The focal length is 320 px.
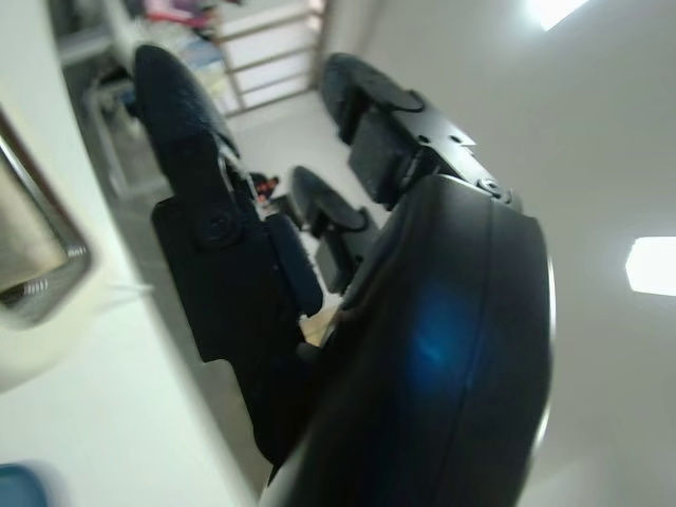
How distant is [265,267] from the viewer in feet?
0.241

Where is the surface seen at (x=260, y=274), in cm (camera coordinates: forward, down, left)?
(7.3, 0.6, 1.6)

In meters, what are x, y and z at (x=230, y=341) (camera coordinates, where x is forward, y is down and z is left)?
(0.071, 0.021, 0.022)

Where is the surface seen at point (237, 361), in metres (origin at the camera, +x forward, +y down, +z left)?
(0.070, 0.025, 0.020)

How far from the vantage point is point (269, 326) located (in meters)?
0.071

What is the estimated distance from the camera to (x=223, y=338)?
0.071 m

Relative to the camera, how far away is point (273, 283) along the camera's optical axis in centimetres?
7.3

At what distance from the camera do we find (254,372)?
70 mm

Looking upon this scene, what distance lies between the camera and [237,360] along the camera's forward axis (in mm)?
70

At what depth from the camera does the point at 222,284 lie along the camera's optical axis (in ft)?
0.237

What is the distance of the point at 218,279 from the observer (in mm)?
72

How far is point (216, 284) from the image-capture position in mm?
72
